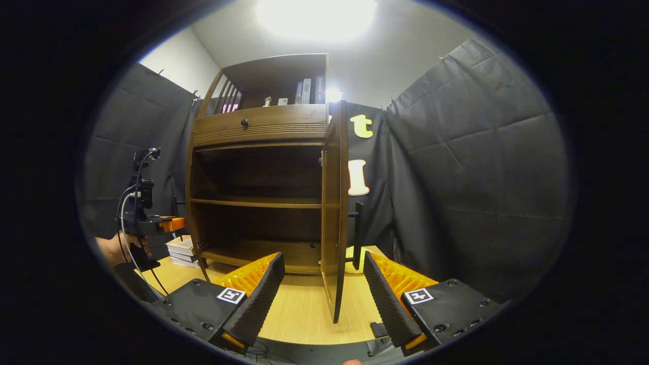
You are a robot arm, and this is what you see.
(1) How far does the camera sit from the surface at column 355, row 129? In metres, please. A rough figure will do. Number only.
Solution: 1.4
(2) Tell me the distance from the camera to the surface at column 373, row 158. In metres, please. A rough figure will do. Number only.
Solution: 1.4
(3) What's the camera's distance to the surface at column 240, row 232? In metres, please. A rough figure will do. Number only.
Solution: 0.9
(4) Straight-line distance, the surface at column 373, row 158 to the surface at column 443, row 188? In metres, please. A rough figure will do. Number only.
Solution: 0.7
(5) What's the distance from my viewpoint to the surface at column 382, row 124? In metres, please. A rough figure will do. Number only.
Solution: 1.4
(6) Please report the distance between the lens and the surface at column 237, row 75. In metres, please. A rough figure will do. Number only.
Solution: 0.6
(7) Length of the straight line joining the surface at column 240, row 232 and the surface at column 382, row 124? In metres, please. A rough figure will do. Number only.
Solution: 1.6
